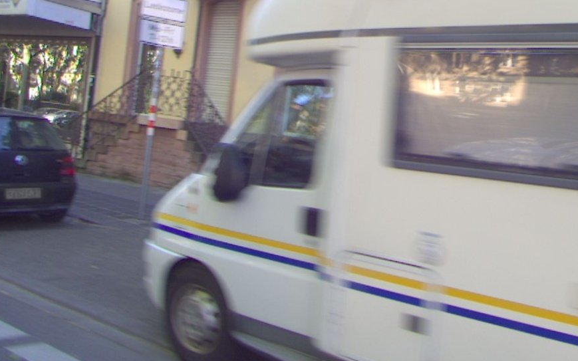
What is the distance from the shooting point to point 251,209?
13.4 feet

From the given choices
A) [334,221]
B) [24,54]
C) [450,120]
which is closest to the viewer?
[450,120]

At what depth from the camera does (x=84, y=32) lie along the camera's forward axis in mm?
17429

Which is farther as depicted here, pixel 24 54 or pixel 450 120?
pixel 24 54

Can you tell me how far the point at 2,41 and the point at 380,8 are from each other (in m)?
19.0

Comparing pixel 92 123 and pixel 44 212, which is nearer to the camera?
pixel 44 212

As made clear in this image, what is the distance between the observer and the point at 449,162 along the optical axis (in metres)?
2.98

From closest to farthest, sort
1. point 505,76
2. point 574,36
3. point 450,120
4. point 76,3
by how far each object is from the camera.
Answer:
point 574,36, point 505,76, point 450,120, point 76,3

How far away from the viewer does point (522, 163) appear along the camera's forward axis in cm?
273

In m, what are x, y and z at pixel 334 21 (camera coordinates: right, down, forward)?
(0.25, -0.81, 3.46)

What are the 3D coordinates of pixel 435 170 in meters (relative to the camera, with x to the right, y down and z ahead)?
(0.69, -0.04, 3.01)

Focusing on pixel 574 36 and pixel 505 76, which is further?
pixel 505 76

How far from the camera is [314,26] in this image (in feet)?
11.7

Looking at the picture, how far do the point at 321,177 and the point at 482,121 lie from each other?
1094mm

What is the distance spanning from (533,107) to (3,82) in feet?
72.1

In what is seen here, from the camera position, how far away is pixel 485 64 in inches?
114

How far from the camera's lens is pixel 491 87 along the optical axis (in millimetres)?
2896

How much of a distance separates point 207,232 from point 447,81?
78.7 inches

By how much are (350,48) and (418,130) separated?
577 millimetres

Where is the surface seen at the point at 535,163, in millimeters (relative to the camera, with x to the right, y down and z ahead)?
(1079, -69, 2741)

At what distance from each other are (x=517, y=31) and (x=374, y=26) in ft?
2.63

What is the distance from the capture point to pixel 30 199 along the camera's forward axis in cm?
837

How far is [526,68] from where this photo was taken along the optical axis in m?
2.79
